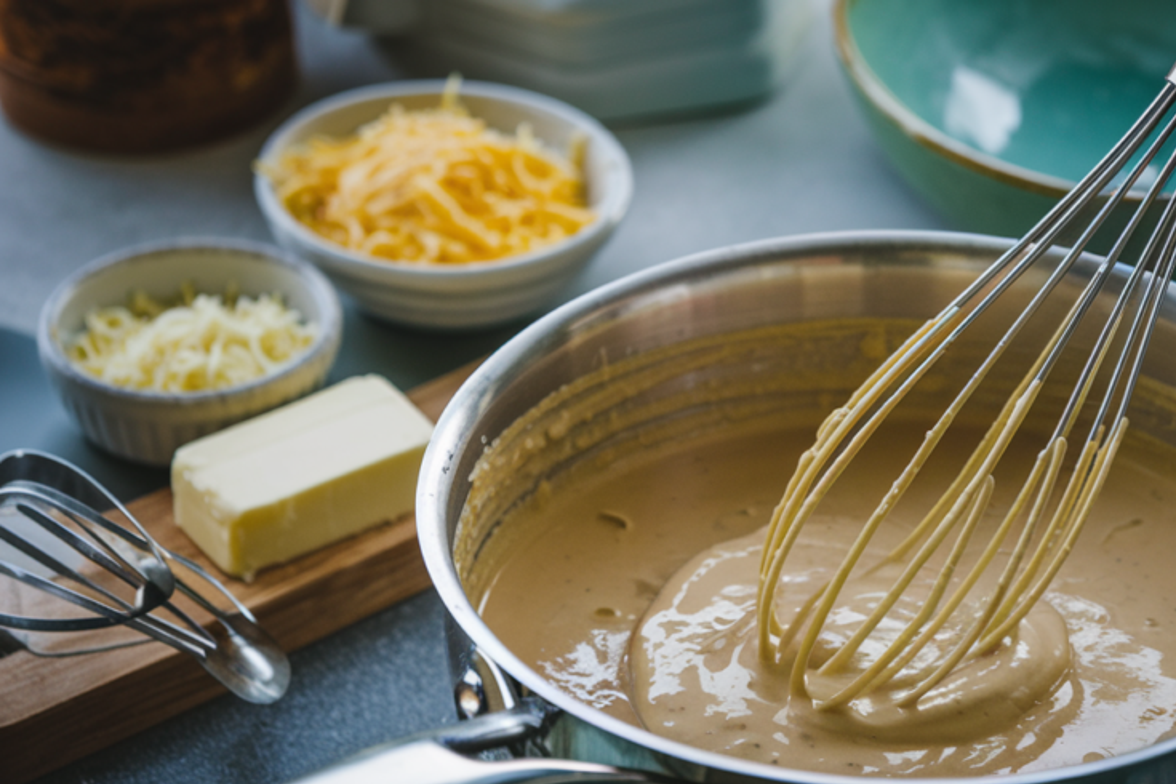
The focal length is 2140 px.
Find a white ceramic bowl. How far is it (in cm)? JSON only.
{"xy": [456, 280], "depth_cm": 60.4}
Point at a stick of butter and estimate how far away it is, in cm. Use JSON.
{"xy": [298, 474], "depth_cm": 52.1}
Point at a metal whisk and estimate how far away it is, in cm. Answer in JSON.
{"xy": [1032, 517], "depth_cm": 42.6}
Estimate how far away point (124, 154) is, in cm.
72.2
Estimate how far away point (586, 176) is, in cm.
67.5
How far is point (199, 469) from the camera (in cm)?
52.0
